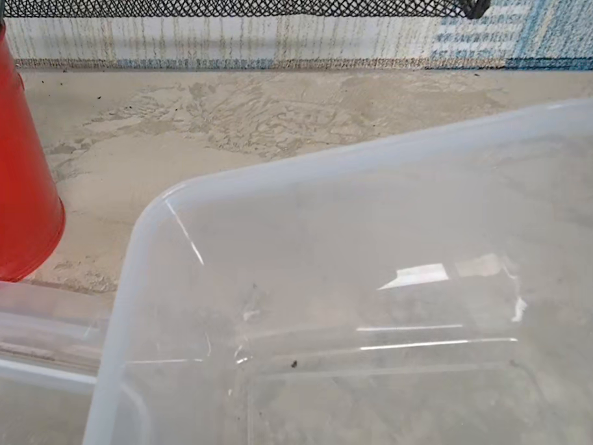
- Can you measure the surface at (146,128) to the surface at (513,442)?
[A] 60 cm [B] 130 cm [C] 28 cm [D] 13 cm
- [C] 28 cm
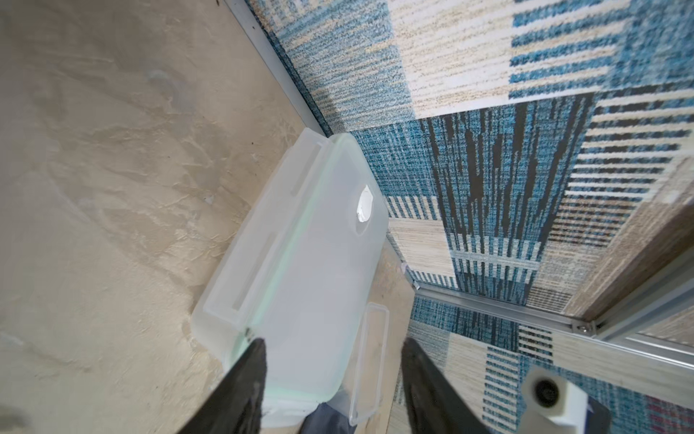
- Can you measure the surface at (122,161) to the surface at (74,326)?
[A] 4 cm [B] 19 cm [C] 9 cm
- [C] 9 cm
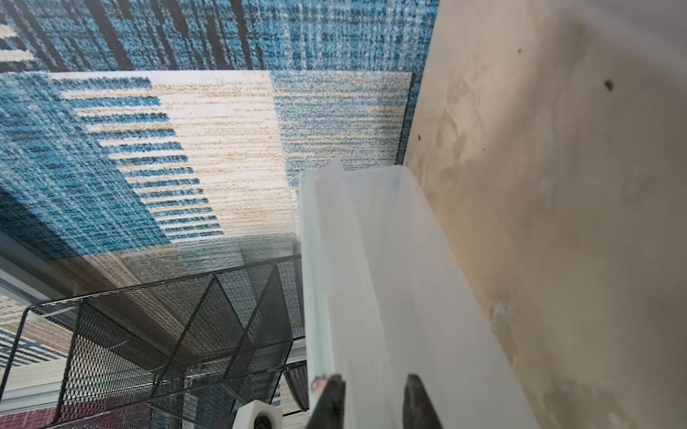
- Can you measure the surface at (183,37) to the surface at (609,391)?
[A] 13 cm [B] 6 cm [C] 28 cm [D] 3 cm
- [C] 28 cm
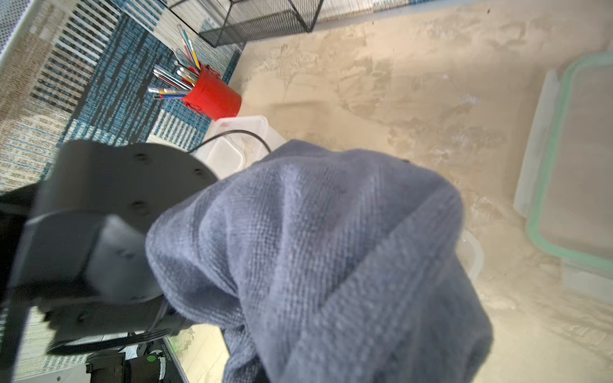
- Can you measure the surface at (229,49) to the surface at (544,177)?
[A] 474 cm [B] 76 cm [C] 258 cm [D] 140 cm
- [B] 76 cm
